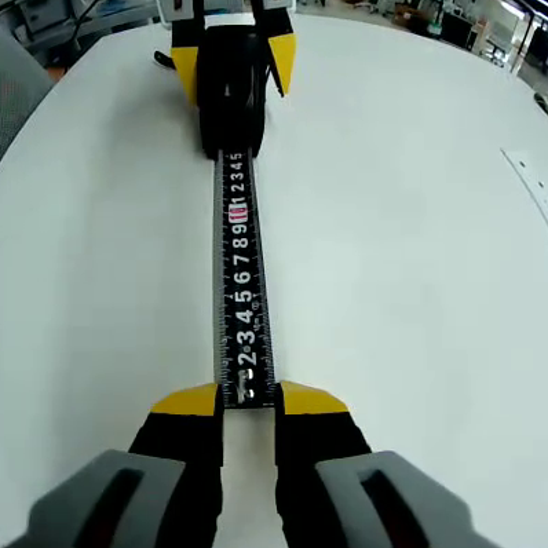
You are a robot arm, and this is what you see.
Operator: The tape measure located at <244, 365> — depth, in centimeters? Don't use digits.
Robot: Twelve centimetres
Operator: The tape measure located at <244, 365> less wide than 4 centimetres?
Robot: Yes
